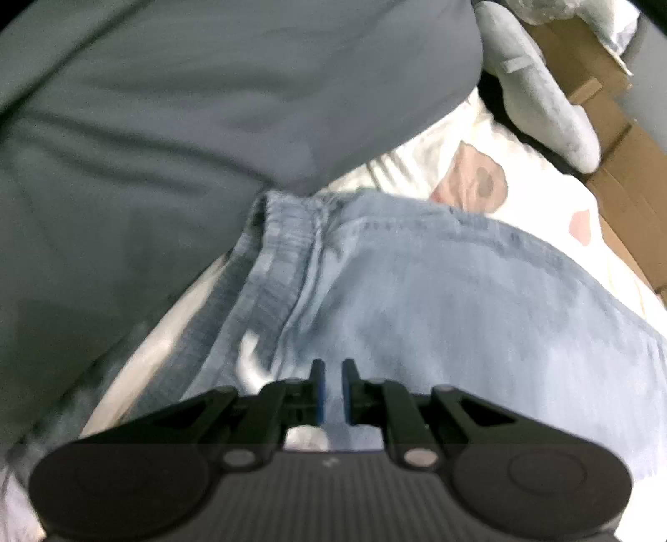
[request] Quick check: how far is the light blue denim trousers at (458, 300) from the dark grey-green garment at (186, 125)?
[reply] A straight line from the light blue denim trousers at (458, 300) to the dark grey-green garment at (186, 125) would be 245 millimeters long.
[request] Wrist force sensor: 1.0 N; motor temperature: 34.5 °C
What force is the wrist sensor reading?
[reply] The wrist force sensor reads 1.0 N.
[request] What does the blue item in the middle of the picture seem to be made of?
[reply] Denim fabric
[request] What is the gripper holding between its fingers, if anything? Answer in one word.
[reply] Nothing
[request] Guess how far the light blue denim trousers at (458, 300) is from the lens.
[reply] Judging by eye, the light blue denim trousers at (458, 300) are 255 millimeters from the camera.
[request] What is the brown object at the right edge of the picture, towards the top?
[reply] It looks like a cardboard box.
[request] What's the distance to the dark grey-green garment at (186, 125) from the camera position?
[reply] From the viewpoint of this photo, the dark grey-green garment at (186, 125) is 135 millimeters away.
